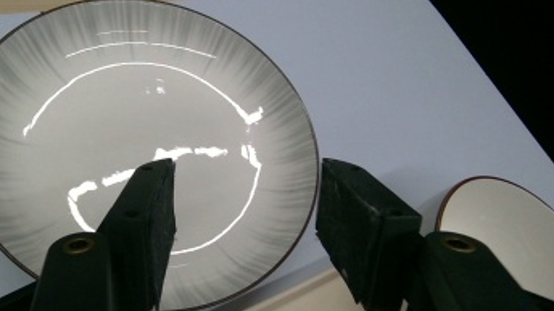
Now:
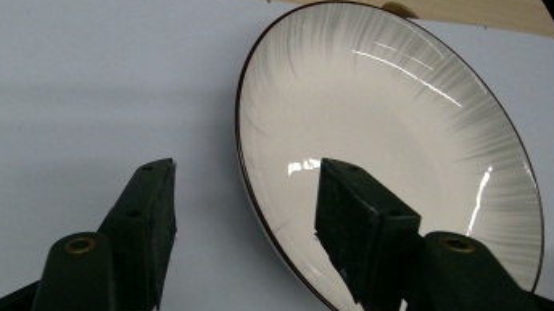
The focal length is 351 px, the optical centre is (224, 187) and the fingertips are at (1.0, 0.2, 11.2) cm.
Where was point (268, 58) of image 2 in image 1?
[14, 71]
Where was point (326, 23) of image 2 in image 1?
[81, 22]
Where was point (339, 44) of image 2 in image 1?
[107, 38]
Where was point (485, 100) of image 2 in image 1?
[262, 60]
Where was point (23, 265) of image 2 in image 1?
out of view
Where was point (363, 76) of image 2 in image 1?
[144, 64]
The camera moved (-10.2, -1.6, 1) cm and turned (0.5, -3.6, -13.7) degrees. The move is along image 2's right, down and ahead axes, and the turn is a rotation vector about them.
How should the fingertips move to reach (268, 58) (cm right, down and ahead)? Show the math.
In image 1: (14, 71)
Lens distortion: small
With the camera's turn undone = (14, 71) rotated by (-0.5, 3.6, 13.7) degrees = (75, 36)
Disparity in x = 75 - 268 = -193 px
Pixels from centre = 75 - 224 = -149 px
Depth = (focal length · move right - pixels from centre · move ahead) / disparity = (351 · (-10.2) - (-149) · 1) / (-193) = (-3580.2 - (-149)) / (-193) = -3431.2 / (-193) = 17.8 cm
Right of the camera = (x - centre x) · depth / focal length = (268 - 224) · 17.8 / 351 = 2.2 cm
Down from the camera = (y - centre y) · depth / focal length = (58 - 187) · 17.8 / 351 = -6.5 cm
Offset = (right, down, depth) - fingertips = (2.2, -6.5, 17.8) - (1.0, 0.2, 11.2) = (1.2, -6.7, 6.6) cm
Would the fingertips close on that exact spot? no
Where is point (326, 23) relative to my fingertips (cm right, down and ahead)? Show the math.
In image 1: (81, 22)
Lens distortion: small
With the camera's turn undone = (81, 22) rotated by (-0.5, 3.6, 13.7) degrees = (148, 3)
Disparity in x = 148 - 326 = -178 px
Pixels from centre = 148 - 224 = -76 px
Depth = (focal length · move right - pixels from centre · move ahead) / disparity = (351 · (-10.2) - (-76) · 1) / (-178) = (-3580.2 - (-76)) / (-178) = -3504.2 / (-178) = 19.7 cm
Right of the camera = (x - centre x) · depth / focal length = (326 - 224) · 19.7 / 351 = 5.7 cm
Down from the camera = (y - centre y) · depth / focal length = (23 - 187) · 19.7 / 351 = -9.2 cm
Offset = (right, down, depth) - fingertips = (5.7, -9.2, 19.7) - (1.0, 0.2, 11.2) = (4.7, -9.4, 8.5) cm
Would the fingertips close on that exact spot? no
